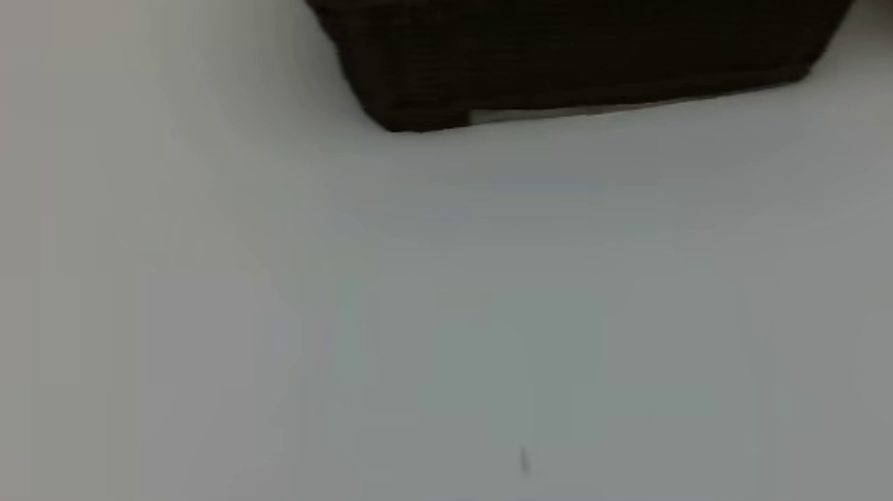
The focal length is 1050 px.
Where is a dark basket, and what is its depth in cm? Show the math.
Location: (580, 46)
Endpoints: (328, 36), (832, 36)
Apparent size = 832 - 328 = 504 px
Real size ≈ 24.4 cm
Depth = focal length · real size / apparent size = 1050 · 24.4 / 504 = 50.8 cm
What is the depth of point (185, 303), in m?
0.46
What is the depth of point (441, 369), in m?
0.44
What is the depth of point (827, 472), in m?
0.42
